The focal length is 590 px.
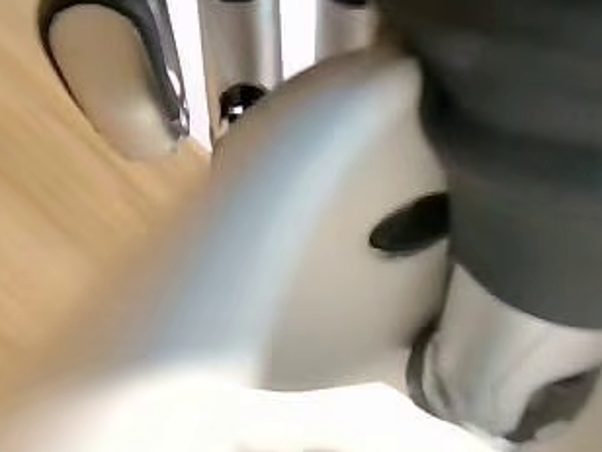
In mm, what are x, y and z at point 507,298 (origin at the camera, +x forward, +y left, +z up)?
(70, -24, -8)

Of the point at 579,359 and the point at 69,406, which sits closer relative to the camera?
the point at 69,406

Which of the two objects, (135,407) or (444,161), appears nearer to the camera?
(135,407)

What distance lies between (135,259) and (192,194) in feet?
0.035

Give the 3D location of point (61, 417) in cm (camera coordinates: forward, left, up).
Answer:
(4.5, 1.8, -1.5)

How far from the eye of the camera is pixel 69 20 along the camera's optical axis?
0.378 ft

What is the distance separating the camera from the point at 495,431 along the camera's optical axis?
9.6cm

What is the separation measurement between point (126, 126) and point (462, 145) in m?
0.083

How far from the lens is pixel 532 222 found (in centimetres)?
6.0

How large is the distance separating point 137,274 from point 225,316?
10mm

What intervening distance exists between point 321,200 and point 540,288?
0.085 ft

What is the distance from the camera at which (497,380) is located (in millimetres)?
79

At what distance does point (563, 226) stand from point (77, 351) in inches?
1.81

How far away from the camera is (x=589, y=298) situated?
0.063 m

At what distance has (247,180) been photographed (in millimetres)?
64

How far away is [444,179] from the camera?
2.87 inches

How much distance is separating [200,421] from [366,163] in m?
0.036

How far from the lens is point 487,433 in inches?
3.83

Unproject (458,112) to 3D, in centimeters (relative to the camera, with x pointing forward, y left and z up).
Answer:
(6.2, -1.7, 1.2)

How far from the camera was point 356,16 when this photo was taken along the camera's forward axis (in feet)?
0.389
